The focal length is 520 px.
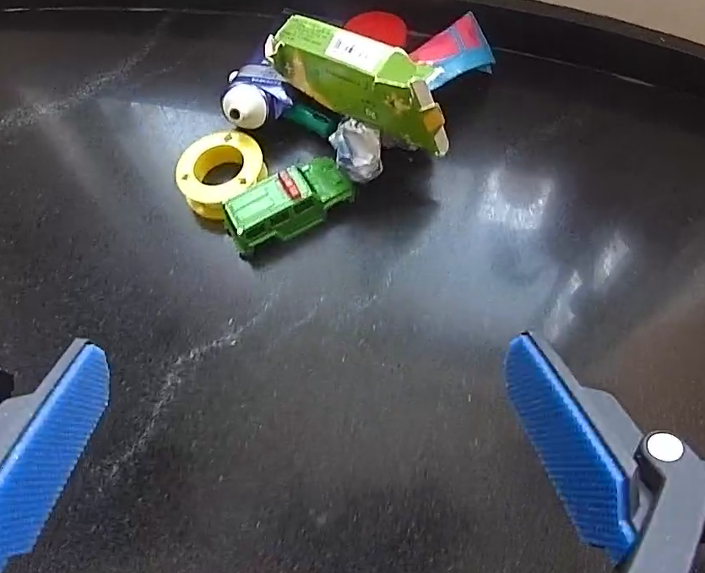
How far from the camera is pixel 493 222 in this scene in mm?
298

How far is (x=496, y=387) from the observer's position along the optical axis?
0.845 feet

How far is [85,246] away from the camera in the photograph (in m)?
0.308

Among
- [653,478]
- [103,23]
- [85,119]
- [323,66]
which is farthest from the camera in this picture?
[103,23]

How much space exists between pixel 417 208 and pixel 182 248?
14.4cm

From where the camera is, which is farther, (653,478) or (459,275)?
(459,275)

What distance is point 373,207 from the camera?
0.307 meters

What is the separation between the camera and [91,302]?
0.290 m

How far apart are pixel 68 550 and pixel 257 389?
0.476 feet

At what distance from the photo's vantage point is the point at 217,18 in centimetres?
40.0

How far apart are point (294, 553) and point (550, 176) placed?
26.2 cm

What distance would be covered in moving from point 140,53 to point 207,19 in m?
0.067

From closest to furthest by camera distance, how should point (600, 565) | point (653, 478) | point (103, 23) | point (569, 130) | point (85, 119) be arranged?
point (653, 478), point (600, 565), point (569, 130), point (85, 119), point (103, 23)

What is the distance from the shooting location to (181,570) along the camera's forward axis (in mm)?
225

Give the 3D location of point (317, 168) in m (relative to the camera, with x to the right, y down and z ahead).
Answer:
(-0.020, -0.070, 0.303)

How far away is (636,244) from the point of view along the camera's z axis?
28.4cm

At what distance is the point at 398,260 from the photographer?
29.2cm

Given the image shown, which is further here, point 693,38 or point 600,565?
point 693,38

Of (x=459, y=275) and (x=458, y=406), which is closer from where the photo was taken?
(x=458, y=406)

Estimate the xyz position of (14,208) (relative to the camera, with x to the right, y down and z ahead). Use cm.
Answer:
(-25.2, -5.0, 32.5)

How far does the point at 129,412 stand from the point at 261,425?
0.075m

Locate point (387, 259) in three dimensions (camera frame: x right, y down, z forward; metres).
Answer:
(0.020, -0.015, 0.293)

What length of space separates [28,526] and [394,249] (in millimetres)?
246
